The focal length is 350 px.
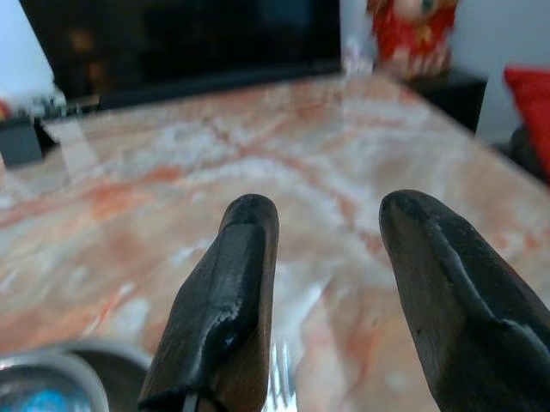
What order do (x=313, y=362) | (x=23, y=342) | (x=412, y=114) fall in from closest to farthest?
1. (x=313, y=362)
2. (x=23, y=342)
3. (x=412, y=114)

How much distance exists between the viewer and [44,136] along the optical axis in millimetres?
588

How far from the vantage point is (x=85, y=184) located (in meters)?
0.475

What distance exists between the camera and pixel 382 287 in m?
0.253

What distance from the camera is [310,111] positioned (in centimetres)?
59.1

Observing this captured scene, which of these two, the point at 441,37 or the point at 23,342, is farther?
the point at 441,37

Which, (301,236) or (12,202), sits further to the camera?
(12,202)

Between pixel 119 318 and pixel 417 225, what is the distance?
0.829 ft

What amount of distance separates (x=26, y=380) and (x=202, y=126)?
1.571 feet

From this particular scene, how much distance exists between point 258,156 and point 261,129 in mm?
100

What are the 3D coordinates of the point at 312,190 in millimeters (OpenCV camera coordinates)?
(42, -11, 376)

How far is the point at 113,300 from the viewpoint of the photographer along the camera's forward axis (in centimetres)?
27.8

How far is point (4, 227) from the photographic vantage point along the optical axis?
40.8 centimetres

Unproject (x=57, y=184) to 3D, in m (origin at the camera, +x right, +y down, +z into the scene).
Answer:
(-0.307, -0.023, 0.487)

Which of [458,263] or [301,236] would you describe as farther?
[301,236]

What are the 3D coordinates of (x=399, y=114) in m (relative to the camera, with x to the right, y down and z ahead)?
(0.192, -0.132, 0.525)

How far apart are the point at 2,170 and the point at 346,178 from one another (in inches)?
22.21

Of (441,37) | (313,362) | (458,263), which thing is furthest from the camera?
(441,37)

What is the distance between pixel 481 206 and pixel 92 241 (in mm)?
383

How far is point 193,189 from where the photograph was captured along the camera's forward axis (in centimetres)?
41.7

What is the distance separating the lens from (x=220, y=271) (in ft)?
0.207

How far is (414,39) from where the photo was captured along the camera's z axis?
1158mm
